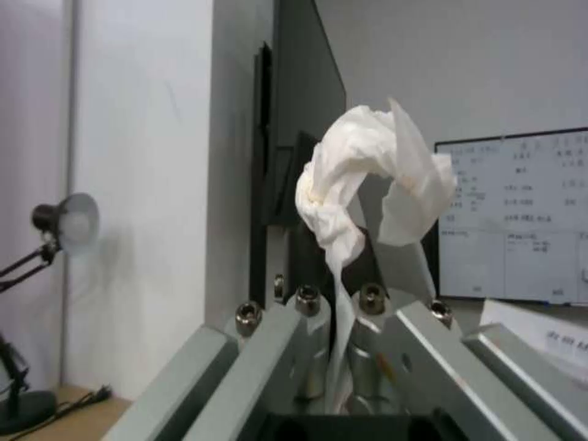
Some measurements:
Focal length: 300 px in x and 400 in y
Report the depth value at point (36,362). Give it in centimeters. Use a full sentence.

The distance from the camera to point (36,362) is 96cm.

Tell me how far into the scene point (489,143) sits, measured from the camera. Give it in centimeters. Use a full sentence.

From the lens, point (489,143) is about 234cm away.

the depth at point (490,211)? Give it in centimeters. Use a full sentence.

In camera coordinates, point (490,211) has a depth of 234cm.

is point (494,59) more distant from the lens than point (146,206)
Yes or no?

Yes

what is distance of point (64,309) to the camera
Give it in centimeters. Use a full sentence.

From where the picture was taken, point (64,309) is about 97cm away.

